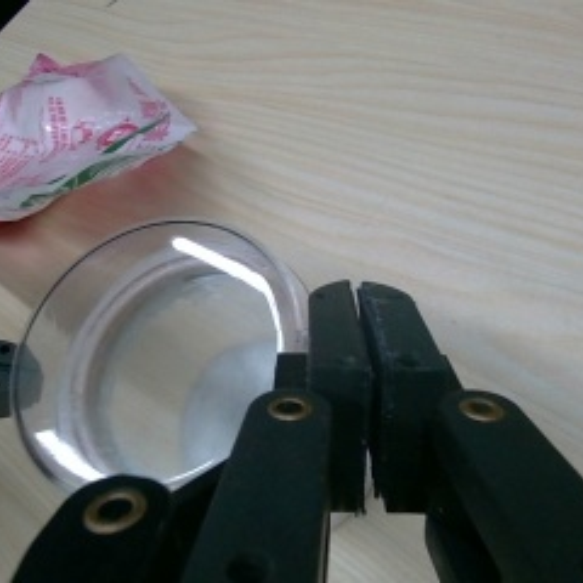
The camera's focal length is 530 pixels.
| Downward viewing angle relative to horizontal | 57 degrees |
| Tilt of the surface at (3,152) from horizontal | 8 degrees |
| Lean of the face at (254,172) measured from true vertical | 90 degrees |
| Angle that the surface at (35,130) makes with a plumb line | 57 degrees |
